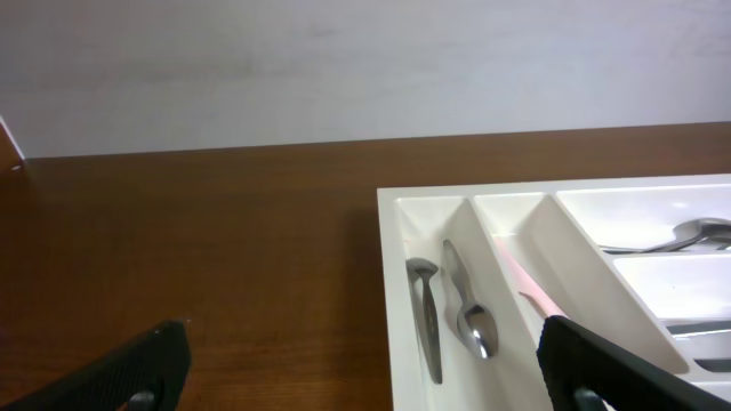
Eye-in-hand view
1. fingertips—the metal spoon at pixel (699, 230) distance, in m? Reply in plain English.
The distance from the fingertips to the metal spoon at pixel (699, 230) is 0.436 metres.
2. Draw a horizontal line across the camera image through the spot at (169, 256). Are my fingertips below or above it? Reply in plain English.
In the camera image, the fingertips are below the spot at (169, 256).
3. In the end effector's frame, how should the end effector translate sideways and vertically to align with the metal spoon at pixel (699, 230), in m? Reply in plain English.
The alignment correction needed for the metal spoon at pixel (699, 230) in the gripper's own frame is 0.337 metres to the right and 0.113 metres down.
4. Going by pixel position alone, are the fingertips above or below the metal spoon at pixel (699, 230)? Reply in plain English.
In the frame, the fingertips are below the metal spoon at pixel (699, 230).
